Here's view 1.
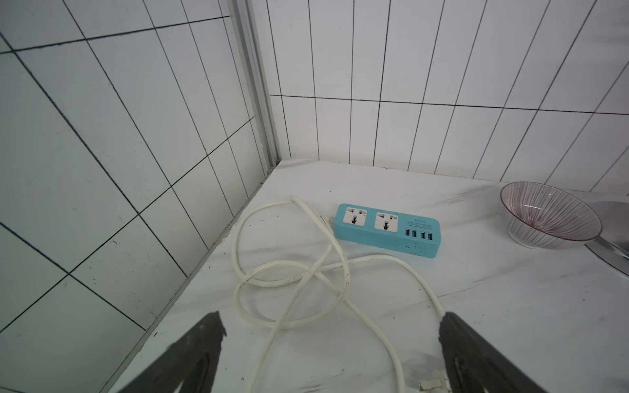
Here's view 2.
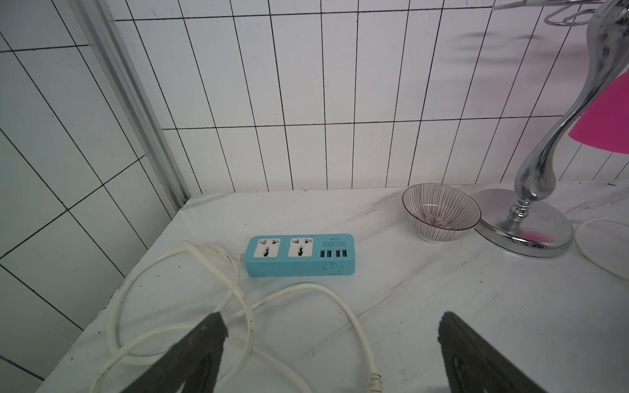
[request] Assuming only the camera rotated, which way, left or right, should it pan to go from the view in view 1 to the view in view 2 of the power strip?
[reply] right
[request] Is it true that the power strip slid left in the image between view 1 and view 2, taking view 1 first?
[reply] yes
